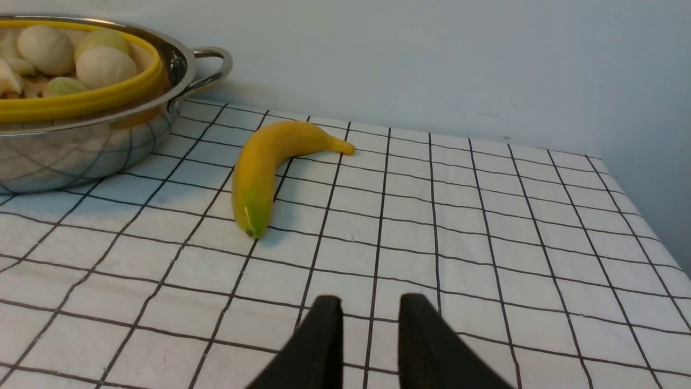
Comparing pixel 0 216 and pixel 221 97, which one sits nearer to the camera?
pixel 0 216

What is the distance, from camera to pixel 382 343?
1.043 feet

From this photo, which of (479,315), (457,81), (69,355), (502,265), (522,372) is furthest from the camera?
(457,81)

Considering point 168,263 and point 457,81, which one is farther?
point 457,81

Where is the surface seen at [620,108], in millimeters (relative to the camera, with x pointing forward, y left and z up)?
(554, -297, 107)

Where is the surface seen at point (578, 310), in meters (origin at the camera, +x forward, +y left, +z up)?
(0.367, -0.166, -0.080)

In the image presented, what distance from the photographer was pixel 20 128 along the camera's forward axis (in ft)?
1.143

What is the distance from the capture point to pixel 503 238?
0.429 metres

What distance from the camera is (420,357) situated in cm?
8.9

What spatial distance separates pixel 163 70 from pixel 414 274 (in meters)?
0.300

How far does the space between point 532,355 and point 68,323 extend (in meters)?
0.295

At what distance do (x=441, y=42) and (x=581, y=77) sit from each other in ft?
0.519

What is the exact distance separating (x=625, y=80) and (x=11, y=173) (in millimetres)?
585

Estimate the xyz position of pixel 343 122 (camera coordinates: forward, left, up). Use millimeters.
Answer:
(575, 15, 95)

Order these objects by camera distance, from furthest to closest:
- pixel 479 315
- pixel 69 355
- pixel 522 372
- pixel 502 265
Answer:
pixel 502 265
pixel 479 315
pixel 522 372
pixel 69 355

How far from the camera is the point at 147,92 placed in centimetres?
42.1

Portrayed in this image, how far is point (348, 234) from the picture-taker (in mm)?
406

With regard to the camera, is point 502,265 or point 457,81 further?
point 457,81

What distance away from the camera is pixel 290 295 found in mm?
342

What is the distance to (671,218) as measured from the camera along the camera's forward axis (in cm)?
63.4

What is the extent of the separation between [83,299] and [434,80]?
1.328 ft

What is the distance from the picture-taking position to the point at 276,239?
389 millimetres

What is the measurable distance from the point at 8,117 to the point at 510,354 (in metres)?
0.379
